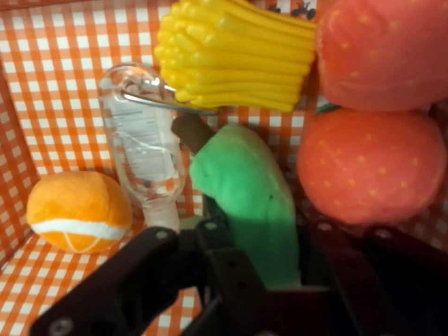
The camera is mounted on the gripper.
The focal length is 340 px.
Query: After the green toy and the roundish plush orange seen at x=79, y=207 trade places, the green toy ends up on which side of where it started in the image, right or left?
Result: Left.
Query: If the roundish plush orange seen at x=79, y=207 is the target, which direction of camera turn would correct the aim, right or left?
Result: Left.
